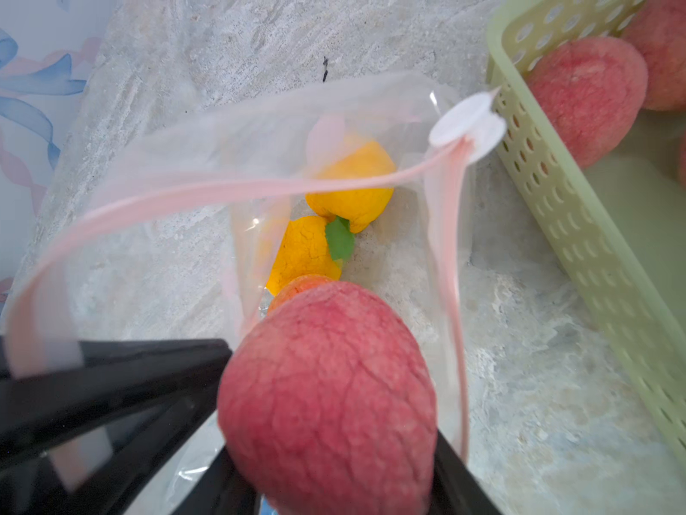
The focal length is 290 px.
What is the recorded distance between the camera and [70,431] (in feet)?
0.199

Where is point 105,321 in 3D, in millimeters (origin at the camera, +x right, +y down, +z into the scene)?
(-268, 68, 321)

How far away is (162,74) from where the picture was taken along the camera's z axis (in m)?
0.333

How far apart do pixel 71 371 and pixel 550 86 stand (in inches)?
9.02

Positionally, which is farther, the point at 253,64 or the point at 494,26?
the point at 253,64

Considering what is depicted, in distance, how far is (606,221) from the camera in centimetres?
12.7

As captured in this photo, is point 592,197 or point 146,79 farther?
point 146,79

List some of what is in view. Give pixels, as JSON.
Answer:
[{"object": "white slider", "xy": [468, 127]}]

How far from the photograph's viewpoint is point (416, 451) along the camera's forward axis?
0.205ft

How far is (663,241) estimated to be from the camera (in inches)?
7.14

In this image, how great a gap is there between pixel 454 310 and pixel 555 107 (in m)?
0.129

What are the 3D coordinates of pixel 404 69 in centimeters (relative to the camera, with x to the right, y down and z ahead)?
(5.2, -14.8, 24.5)

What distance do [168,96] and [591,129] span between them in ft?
1.273

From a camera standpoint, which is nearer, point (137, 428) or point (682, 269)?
point (137, 428)

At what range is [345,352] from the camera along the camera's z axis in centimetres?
6.7

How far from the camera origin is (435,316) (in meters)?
0.218

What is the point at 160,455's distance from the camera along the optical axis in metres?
0.080

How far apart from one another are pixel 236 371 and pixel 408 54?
269 mm
